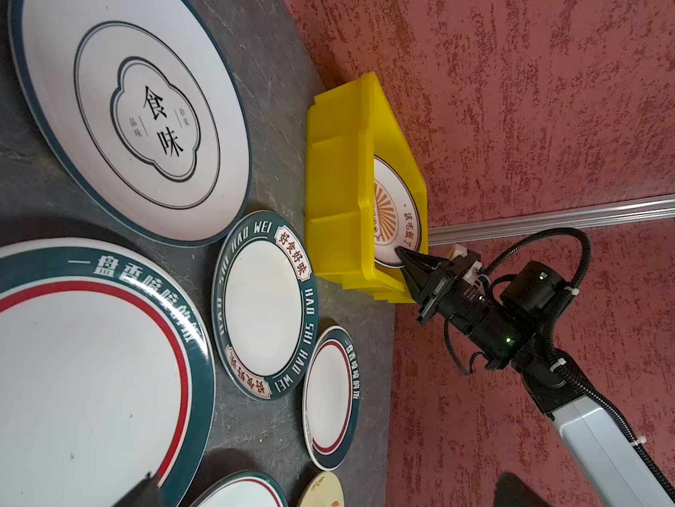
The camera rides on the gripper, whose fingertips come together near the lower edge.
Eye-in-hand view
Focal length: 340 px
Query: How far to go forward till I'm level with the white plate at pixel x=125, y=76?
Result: Approx. 0.208 metres.
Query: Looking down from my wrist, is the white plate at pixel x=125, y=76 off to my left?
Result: yes
